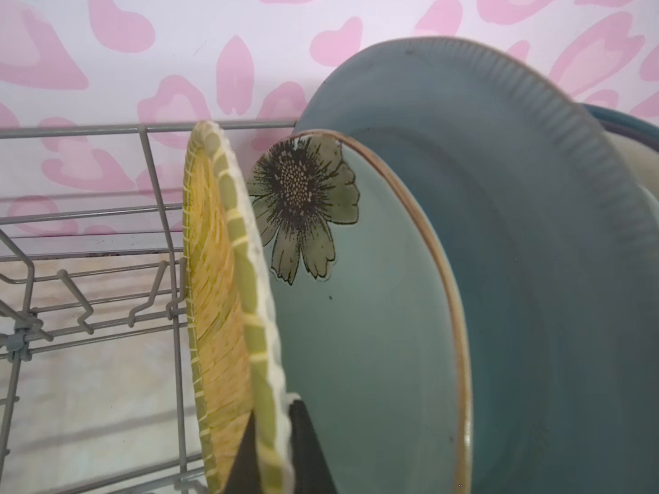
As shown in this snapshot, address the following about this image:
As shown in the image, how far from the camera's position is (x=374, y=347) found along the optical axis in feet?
0.395

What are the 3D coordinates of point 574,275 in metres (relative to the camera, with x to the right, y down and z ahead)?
(0.054, 0.006, 0.080)

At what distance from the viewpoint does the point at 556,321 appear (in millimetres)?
84

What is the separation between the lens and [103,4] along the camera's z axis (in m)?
0.157

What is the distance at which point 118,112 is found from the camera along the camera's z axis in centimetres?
20.7

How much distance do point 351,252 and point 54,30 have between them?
0.712 feet

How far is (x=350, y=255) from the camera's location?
13.6cm

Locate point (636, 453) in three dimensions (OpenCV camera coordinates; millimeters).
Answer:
(60, 38, 73)

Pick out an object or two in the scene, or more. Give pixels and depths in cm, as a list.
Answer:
- round yellow woven-look plate (216,278): 15.7 cm
- ribbed grey-blue plate (559,255): 8.2 cm
- pale blue-green flower-printed plate (362,348): 12.5 cm

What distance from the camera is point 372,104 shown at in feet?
0.432

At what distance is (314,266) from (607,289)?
0.345 ft

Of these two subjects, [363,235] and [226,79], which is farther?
[226,79]

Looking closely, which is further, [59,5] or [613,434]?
[59,5]

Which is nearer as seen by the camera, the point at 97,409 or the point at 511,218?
the point at 511,218

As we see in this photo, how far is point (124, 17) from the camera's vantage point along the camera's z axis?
16.6 cm

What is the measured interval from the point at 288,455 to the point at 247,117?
236 mm

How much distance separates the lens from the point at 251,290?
74mm

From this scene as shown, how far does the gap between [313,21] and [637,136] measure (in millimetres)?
176
